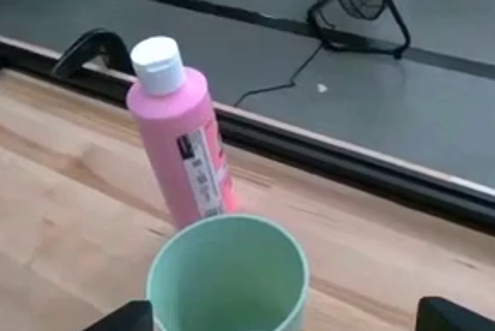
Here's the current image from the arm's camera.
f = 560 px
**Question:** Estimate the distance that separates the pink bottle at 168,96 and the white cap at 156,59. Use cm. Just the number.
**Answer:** 2.3

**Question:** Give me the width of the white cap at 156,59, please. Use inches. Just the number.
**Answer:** 1.1

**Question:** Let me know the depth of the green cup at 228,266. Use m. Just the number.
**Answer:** 0.324

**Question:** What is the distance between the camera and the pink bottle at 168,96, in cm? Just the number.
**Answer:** 32.1

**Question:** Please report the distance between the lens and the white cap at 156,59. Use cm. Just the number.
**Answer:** 30.8

